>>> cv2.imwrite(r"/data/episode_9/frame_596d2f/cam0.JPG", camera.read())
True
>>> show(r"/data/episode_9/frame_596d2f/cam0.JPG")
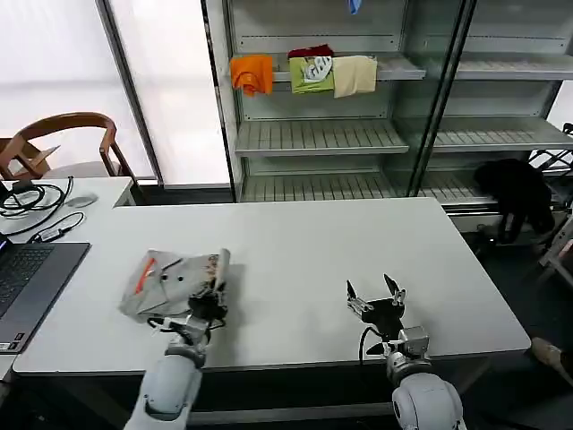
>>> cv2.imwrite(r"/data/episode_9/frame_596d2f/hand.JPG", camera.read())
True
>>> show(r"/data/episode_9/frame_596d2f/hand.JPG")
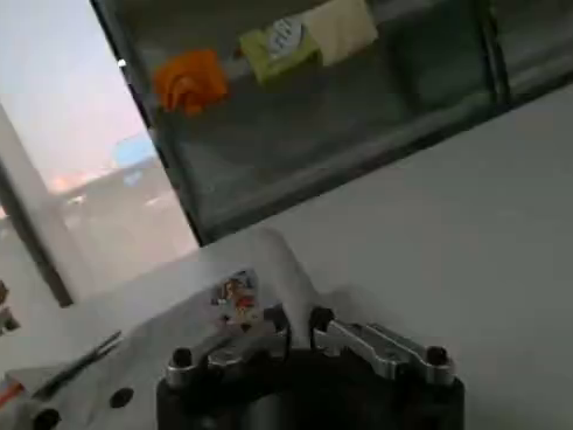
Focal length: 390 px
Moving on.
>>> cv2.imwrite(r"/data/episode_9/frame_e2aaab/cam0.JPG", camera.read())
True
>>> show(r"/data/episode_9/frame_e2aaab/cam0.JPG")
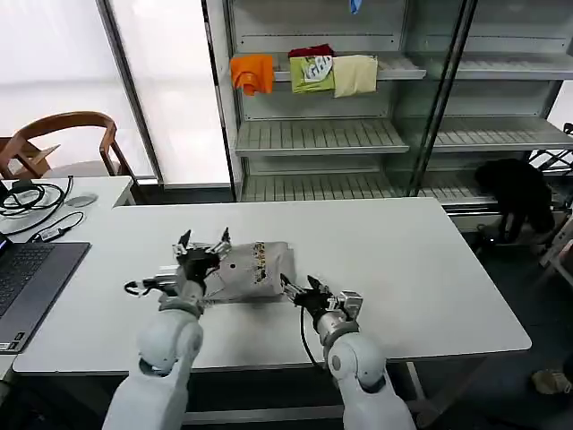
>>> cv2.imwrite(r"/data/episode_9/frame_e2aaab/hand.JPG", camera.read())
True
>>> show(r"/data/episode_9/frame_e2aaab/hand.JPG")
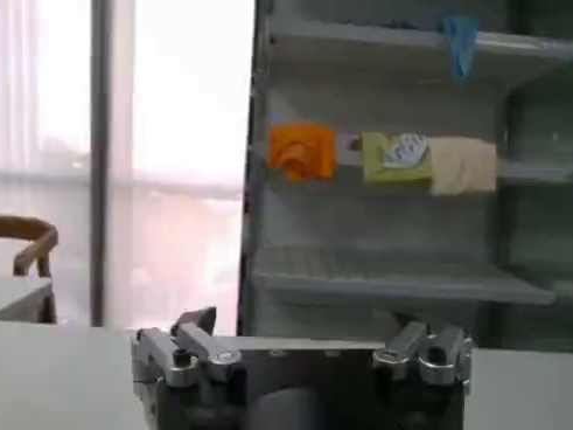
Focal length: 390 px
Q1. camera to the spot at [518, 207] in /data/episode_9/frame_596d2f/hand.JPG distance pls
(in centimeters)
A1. 33.0 centimeters

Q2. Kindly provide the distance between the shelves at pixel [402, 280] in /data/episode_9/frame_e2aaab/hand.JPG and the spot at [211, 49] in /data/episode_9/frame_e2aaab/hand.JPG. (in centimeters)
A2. 119.5 centimeters

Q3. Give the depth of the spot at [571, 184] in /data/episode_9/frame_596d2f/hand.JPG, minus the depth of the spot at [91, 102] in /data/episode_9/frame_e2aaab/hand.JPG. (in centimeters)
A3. -130.0 centimeters

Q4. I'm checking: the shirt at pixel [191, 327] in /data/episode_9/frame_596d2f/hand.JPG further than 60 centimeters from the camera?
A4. no

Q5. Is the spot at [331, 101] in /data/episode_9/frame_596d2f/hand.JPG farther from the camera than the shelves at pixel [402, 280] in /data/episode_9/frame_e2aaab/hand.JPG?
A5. yes

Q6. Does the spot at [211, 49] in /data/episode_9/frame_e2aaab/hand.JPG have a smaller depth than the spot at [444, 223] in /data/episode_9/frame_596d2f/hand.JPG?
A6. no

